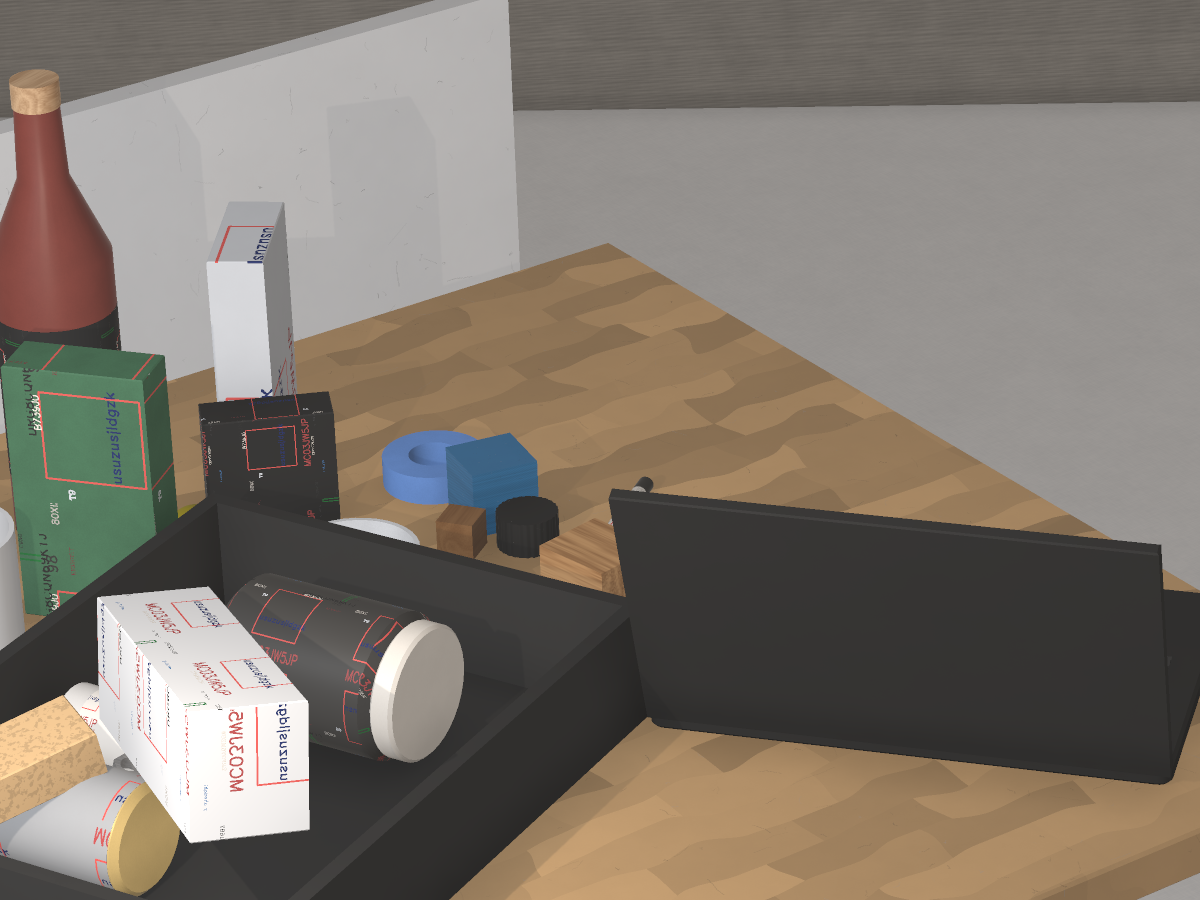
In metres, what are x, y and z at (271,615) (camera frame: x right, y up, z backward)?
(-0.187, -0.094, -2.664)

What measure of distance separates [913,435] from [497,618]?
40.4 cm

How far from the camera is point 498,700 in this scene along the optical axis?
107.66 inches

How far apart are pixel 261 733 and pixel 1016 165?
3326mm

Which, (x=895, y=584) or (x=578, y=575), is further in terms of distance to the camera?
(x=578, y=575)

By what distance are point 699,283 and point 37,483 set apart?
263.3 cm

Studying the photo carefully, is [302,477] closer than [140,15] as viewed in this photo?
Yes

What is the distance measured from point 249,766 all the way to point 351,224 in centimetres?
95.7

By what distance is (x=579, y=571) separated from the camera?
109.30 inches

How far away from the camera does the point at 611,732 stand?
8.799ft

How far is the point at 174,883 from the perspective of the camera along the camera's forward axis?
2.570 metres

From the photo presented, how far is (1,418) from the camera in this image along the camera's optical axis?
10.600ft

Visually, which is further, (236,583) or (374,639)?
(236,583)

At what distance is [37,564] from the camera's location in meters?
2.831

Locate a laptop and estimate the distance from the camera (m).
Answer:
(909, 636), 2.591 m

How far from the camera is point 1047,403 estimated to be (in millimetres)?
5091

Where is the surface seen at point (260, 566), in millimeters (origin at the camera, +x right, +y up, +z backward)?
(-204, -70, -2815)

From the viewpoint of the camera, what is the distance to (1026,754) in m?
2.642
